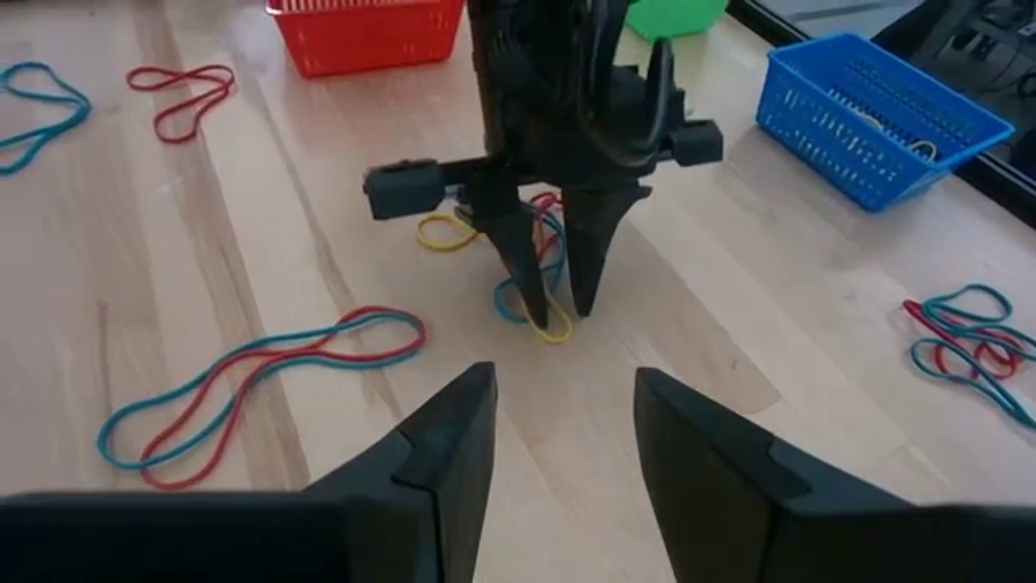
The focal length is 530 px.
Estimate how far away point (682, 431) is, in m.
0.081
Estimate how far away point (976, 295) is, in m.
0.352
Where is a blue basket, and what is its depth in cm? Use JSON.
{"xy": [933, 128], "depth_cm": 41.6}
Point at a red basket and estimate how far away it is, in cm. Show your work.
Position in the image: (347, 34)
Opposite edges: (285, 38), (454, 38)
Size in pixels = 454 - 285 = 169 px
True size ≈ 13.0 cm
Depth = focal length * true size / size in pixels = 530 * 13.0 / 169 = 40.8 cm
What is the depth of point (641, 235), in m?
0.350
